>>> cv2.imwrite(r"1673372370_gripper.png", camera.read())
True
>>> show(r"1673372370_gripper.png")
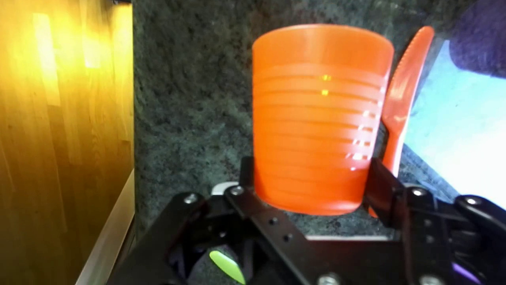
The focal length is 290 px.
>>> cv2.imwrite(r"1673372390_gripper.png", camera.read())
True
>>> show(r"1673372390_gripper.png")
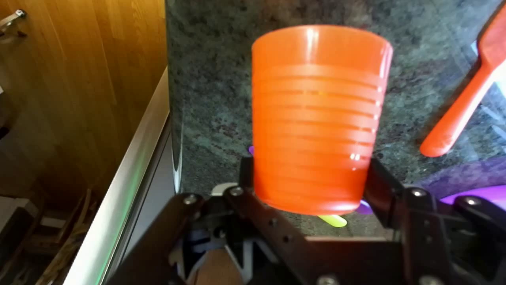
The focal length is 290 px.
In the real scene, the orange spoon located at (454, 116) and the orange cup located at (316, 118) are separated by 15.0 centimeters, point to point.
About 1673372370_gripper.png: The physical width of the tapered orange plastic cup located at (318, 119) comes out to 6.3 centimeters.
